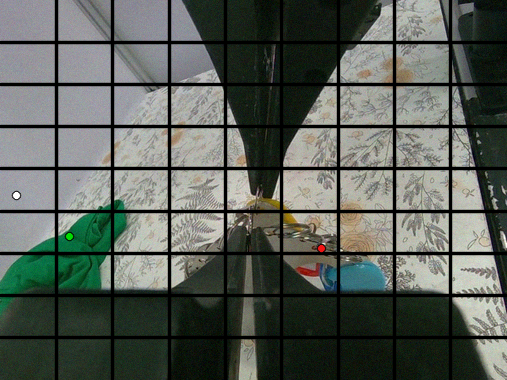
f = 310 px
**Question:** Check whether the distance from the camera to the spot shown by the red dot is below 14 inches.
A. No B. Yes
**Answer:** B. Yes

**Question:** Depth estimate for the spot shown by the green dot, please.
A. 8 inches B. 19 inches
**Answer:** B. 19 inches

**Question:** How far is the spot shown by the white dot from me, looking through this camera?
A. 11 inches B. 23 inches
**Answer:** B. 23 inches

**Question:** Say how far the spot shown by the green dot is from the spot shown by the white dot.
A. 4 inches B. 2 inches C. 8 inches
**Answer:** C. 8 inches

